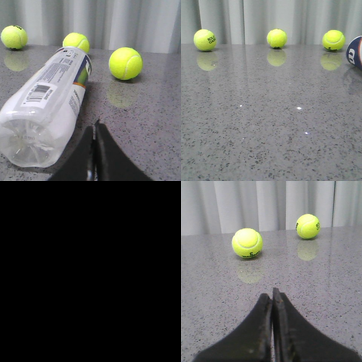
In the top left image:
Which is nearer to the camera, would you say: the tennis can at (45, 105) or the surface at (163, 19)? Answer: The tennis can at (45, 105).
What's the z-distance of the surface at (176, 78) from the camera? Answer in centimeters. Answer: Approx. 45.2 cm.
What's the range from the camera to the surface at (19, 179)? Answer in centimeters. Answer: Approx. 19.5 cm.
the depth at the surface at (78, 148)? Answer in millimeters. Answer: Approx. 88 mm.
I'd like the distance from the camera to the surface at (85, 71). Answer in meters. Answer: Approx. 0.309 m.
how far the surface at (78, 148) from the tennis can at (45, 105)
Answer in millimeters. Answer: Approx. 102 mm.
